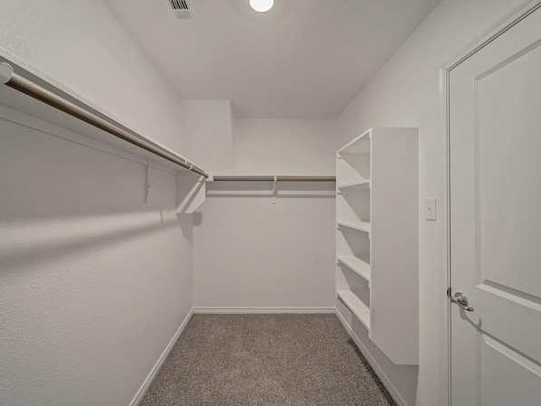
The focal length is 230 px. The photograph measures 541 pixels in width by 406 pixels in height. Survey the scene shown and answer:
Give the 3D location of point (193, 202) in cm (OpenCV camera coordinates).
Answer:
(-77, -1, 227)

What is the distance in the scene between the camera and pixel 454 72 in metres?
1.10

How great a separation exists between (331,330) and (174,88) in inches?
112

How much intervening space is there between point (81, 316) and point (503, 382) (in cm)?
176

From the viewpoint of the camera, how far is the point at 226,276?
9.08 feet

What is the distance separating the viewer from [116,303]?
127cm

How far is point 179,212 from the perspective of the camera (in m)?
2.23

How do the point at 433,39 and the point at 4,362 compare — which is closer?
the point at 4,362

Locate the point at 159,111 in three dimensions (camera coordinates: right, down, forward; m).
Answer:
(-0.91, -0.74, 1.83)

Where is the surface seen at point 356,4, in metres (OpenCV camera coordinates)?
(0.45, -1.05, 1.19)

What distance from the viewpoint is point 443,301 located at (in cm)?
118

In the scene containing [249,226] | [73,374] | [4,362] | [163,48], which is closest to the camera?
[4,362]

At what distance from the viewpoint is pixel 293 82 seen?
1989 mm

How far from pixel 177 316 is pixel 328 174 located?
229cm

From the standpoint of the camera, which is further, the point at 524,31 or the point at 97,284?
the point at 97,284

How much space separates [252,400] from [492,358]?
1.38m

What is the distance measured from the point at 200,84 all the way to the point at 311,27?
109cm

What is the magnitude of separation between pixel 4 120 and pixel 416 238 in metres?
1.91

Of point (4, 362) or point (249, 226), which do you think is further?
point (249, 226)

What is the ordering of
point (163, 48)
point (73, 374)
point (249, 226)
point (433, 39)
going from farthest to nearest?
point (249, 226) > point (163, 48) > point (433, 39) > point (73, 374)

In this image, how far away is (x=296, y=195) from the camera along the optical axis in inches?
111

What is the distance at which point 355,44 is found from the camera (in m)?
1.50

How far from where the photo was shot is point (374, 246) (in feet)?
4.57
